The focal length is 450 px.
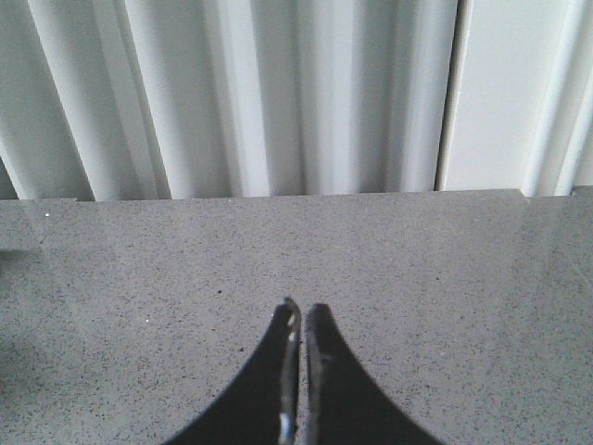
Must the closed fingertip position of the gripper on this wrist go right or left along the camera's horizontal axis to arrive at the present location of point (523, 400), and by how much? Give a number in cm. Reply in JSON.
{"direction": "right", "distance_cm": 19.2}

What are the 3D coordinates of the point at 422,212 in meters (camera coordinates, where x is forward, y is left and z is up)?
(0.642, -0.174, 0.000)

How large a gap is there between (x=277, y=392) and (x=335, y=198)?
62.0 centimetres

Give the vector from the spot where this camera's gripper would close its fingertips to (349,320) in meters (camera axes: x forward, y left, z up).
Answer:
(0.363, -0.052, -0.082)

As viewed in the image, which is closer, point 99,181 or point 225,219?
point 225,219

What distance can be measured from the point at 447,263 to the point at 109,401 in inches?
15.40

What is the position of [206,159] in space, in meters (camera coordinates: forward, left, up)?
(0.696, 0.144, 0.081)

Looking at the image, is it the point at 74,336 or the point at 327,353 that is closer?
the point at 327,353

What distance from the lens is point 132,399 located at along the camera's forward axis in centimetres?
41.6

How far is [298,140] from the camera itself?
26.55 inches

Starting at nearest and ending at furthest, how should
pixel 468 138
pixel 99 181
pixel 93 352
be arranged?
pixel 93 352, pixel 468 138, pixel 99 181

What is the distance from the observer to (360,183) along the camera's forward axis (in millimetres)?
701

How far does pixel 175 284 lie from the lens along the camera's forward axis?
1.785ft

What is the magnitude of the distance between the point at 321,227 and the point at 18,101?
453 millimetres

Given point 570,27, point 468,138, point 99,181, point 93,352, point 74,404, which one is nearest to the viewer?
point 74,404

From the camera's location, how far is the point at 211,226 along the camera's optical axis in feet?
2.109

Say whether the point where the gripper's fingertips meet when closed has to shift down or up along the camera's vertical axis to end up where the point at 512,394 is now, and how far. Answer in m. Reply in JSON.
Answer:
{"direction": "down", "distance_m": 0.127}

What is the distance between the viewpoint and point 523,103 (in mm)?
608

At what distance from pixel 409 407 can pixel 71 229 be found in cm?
51.7

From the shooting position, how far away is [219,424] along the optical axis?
0.219 ft

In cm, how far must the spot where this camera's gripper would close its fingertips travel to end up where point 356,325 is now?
37.2

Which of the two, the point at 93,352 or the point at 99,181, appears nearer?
the point at 93,352

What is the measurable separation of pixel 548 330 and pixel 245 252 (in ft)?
1.153

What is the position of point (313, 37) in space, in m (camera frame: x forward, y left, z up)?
(0.588, -0.018, 0.226)

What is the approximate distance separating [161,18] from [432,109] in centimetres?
37.4

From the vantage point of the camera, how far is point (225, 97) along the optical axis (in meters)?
0.640

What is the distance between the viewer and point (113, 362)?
0.453 m
